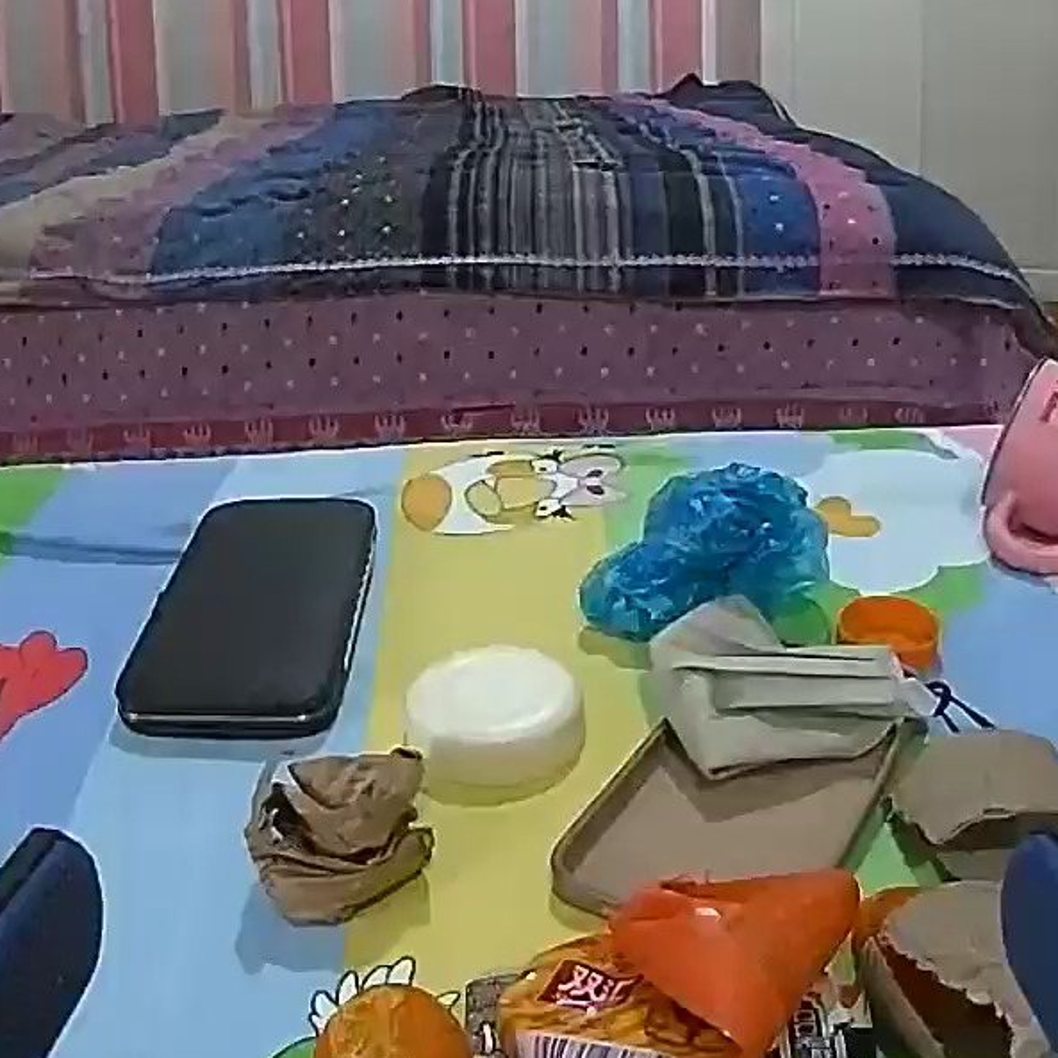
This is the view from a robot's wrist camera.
**Question:** If a cloth is pulled across the picture starting from the left edge, which gets covered first: the white round lid or the folded grey face mask?
**Answer:** the white round lid

**Question:** If each object's y is its pixel distance from the top edge of the image, which is farther from zero, the torn brown paper cup or the white round lid?
**Answer:** the torn brown paper cup

**Question:** Reading this image like a line of Arabic text, which would you reach first, the folded grey face mask or the white round lid?
**Answer:** the folded grey face mask

**Question:** Would the centre of the photo get closer to the black case located at column 250, row 636 if the black case located at column 250, row 636 were nudged slightly leftward?
**Answer:** no

